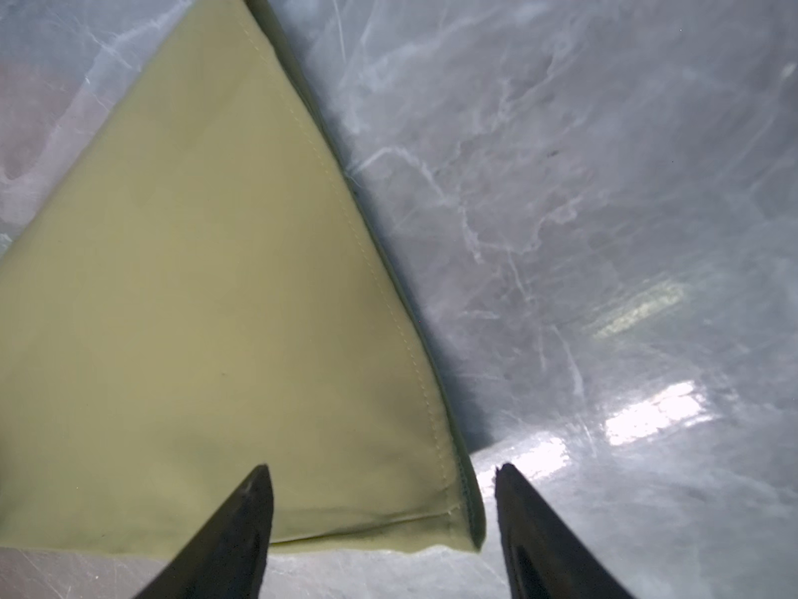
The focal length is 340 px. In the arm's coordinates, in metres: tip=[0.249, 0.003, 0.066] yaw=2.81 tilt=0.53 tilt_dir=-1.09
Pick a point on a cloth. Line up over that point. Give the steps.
Cloth: pixel (183, 338)
Going straight down, the gripper lands at: (429, 400)
Error right in the picture ≈ -0.136 m
Error up in the picture ≈ 0.015 m
Picture right, in the arm's axes = (cos(yaw), sin(yaw)) = (cos(2.81), sin(2.81)) = (-0.946, 0.326)
Picture up, in the arm's axes = (-sin(yaw), cos(yaw)) = (-0.326, -0.946)
Move = error right × picture right + error up × picture up = -0.136 × (-0.946, 0.326) + 0.015 × (-0.326, -0.946) = (0.124, -0.059) m
New position = tip + move = (0.249, 0.003) + (0.124, -0.059) = (0.373, -0.056) m
Length of the move = √(0.124² + (-0.059)²) = 0.137 m
Already lined up (within 0.02 m)? 0.137 ≥ 0.02, so no
